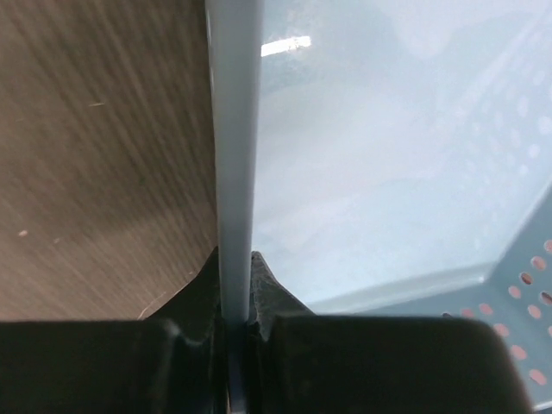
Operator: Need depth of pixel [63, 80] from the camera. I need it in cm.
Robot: 10.0
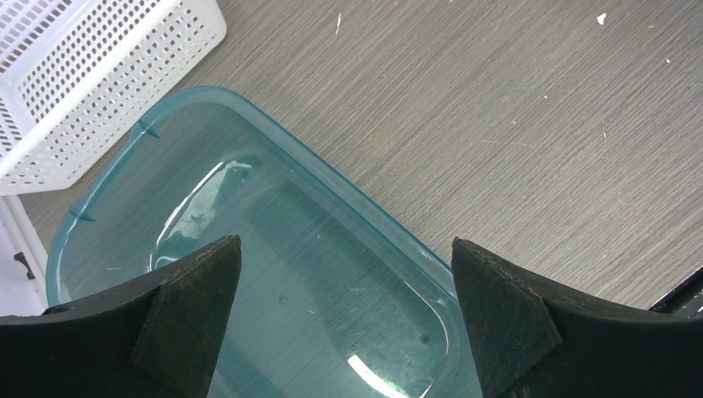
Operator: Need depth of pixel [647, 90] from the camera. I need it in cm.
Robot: 29.1
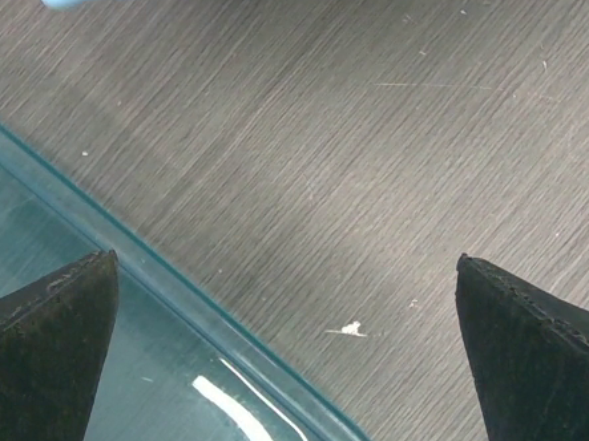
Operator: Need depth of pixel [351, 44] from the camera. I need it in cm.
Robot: 33.6
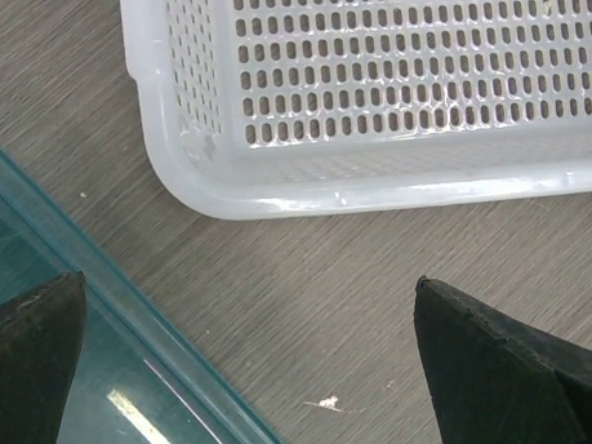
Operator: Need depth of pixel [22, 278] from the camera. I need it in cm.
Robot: 30.8
